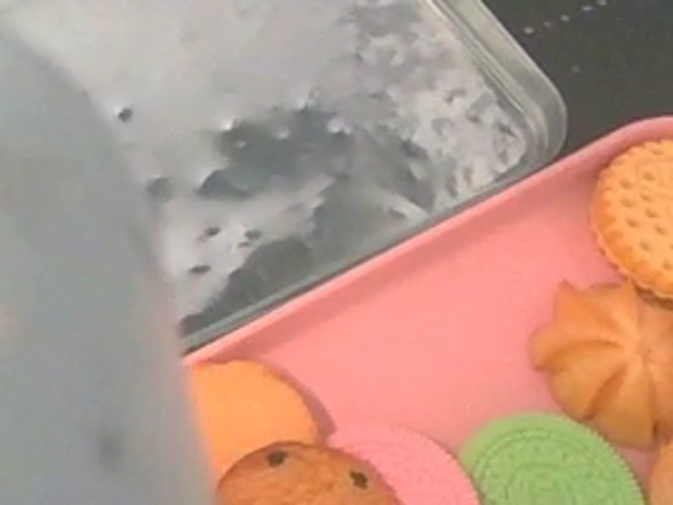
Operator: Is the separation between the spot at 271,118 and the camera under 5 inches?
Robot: no
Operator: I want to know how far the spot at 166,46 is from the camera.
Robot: 13.0 inches
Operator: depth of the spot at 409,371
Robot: 11.5 inches
